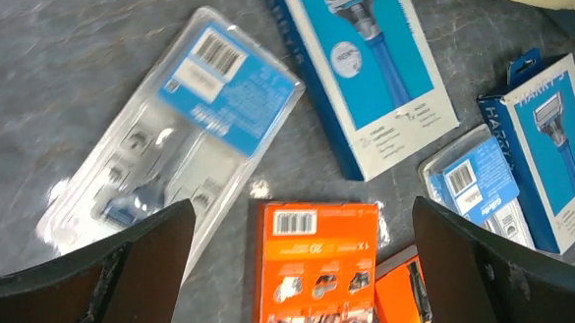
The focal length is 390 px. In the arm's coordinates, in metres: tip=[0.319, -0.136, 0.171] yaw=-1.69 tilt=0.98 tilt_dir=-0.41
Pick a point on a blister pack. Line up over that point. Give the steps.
Blister pack: at (190, 136)
Spot straight below the gripper: (221, 193)
Gap right in the picture ≈ -0.024 m
Gap up in the picture ≈ 0.043 m
Picture right, in the arm's axes = (cos(yaw), sin(yaw)) = (cos(-1.69), sin(-1.69)) = (-0.119, -0.993)
Picture up, in the arm's axes = (-sin(yaw), cos(yaw)) = (0.993, -0.119)
Move = gap right × picture right + gap up × picture up = -0.024 × (-0.119, -0.993) + 0.043 × (0.993, -0.119) = (0.046, 0.019) m
Goal = tip + move = (0.319, -0.136) + (0.046, 0.019) = (0.365, -0.117) m
Length of the move = √(0.046² + 0.019²) = 0.050 m
Lined up already (within 0.02 m)? 0.050 ≥ 0.02, so no
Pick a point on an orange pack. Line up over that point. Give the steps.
Orange pack: at (315, 266)
Spot straight below the gripper: (221, 193)
Gap right in the picture ≈ 0.069 m
Gap up in the picture ≈ -0.058 m
Picture right, in the arm's axes = (cos(yaw), sin(yaw)) = (cos(-1.69), sin(-1.69)) = (-0.119, -0.993)
Picture up, in the arm's axes = (-sin(yaw), cos(yaw)) = (0.993, -0.119)
Move = gap right × picture right + gap up × picture up = 0.069 × (-0.119, -0.993) + (-0.058) × (0.993, -0.119) = (-0.066, -0.062) m
Goal = tip + move = (0.319, -0.136) + (-0.066, -0.062) = (0.253, -0.198) m
Length of the move = √((-0.066)² + (-0.062)²) = 0.091 m
Lined up already (within 0.02 m)? 0.091 ≥ 0.02, so no
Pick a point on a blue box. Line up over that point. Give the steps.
Blue box: at (538, 119)
Spot straight below the gripper: (221, 193)
Gap right in the picture ≈ 0.320 m
Gap up in the picture ≈ 0.072 m
Picture right, in the arm's axes = (cos(yaw), sin(yaw)) = (cos(-1.69), sin(-1.69)) = (-0.119, -0.993)
Picture up, in the arm's axes = (-sin(yaw), cos(yaw)) = (0.993, -0.119)
Move = gap right × picture right + gap up × picture up = 0.320 × (-0.119, -0.993) + 0.072 × (0.993, -0.119) = (0.033, -0.326) m
Goal = tip + move = (0.319, -0.136) + (0.033, -0.326) = (0.352, -0.462) m
Length of the move = √(0.033² + (-0.326)²) = 0.328 m
Lined up already (within 0.02 m)? 0.328 ≥ 0.02, so no
